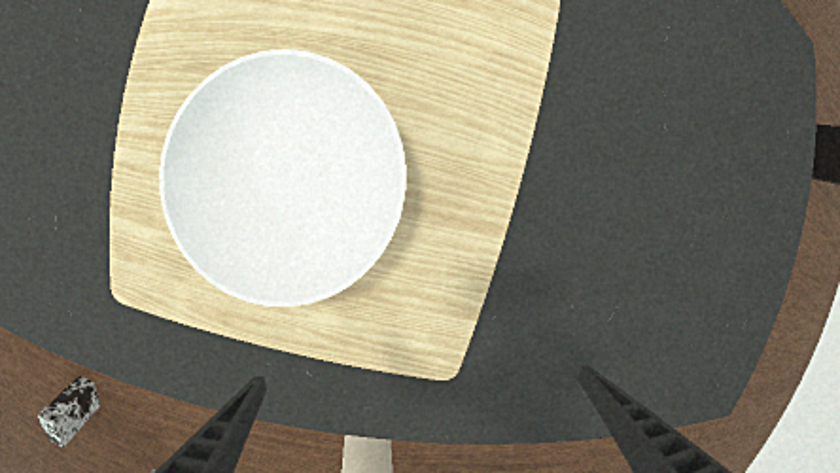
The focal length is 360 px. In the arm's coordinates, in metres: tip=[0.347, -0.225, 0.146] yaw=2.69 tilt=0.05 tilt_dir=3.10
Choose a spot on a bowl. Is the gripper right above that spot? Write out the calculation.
Bowl: pixel (282, 178)
Where the gripper would land: (400, 261)
Gap right in the picture ≈ -0.077 m
Gap up in the picture ≈ 0.060 m
Picture right, in the arm's axes = (cos(yaw), sin(yaw)) = (cos(2.69), sin(2.69)) = (-0.900, 0.436)
Picture up, in the arm's axes = (-sin(yaw), cos(yaw)) = (-0.436, -0.900)
Move = gap right · picture right + gap up · picture up = -0.077 · (-0.900, 0.436) + 0.060 · (-0.436, -0.900) = (0.043, -0.088) m
New position = tip + move = (0.347, -0.225) + (0.043, -0.088) = (0.390, -0.313) m
Distance to move = √(0.043² + (-0.088)²) = 0.098 m
Lined up (within 0.02 m)? 0.098 ≥ 0.02, so no
